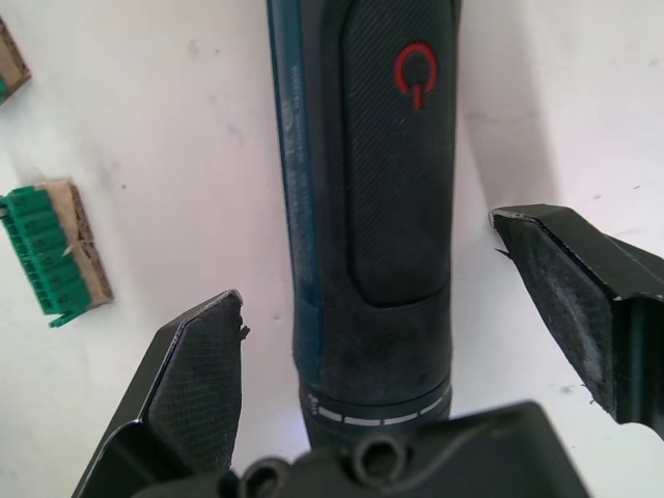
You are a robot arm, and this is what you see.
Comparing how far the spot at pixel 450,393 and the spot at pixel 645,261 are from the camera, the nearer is the spot at pixel 645,261.
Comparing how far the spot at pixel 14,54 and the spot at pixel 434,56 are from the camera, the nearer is the spot at pixel 434,56.
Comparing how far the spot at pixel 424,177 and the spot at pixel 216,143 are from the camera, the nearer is the spot at pixel 424,177.
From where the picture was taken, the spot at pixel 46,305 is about 13.5 cm away.
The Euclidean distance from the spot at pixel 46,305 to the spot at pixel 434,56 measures 14.2 cm.
